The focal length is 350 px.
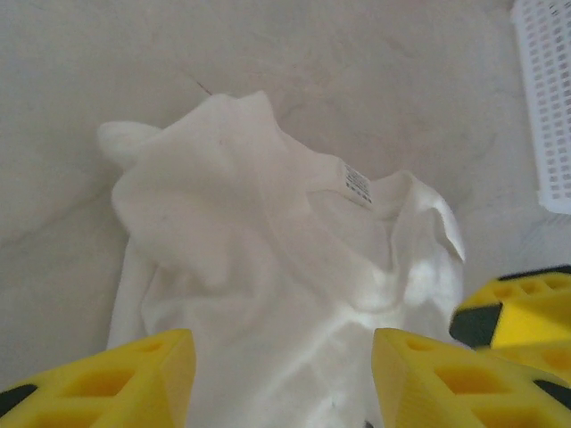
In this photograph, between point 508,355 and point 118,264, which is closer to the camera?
point 508,355

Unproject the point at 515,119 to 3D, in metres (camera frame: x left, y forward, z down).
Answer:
(-0.288, 0.426, -0.117)

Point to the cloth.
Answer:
[259, 268]

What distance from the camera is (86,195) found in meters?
0.151

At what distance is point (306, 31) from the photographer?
0.237m

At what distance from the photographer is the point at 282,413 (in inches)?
5.87

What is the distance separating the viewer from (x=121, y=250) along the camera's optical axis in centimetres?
15.6

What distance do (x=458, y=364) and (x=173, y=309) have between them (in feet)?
0.369

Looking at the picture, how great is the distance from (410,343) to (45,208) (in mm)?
144

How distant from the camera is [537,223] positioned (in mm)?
431

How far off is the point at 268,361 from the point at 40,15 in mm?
177

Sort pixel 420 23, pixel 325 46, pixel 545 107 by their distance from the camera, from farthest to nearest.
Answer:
pixel 545 107
pixel 420 23
pixel 325 46

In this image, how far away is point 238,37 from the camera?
0.205 m

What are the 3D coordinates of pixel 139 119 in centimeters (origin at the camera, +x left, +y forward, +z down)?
(6.7, 16.7, -4.6)

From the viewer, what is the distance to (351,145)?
0.820 ft

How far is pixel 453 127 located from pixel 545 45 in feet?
0.619

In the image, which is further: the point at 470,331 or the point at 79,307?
the point at 470,331

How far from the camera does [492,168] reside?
0.377 meters
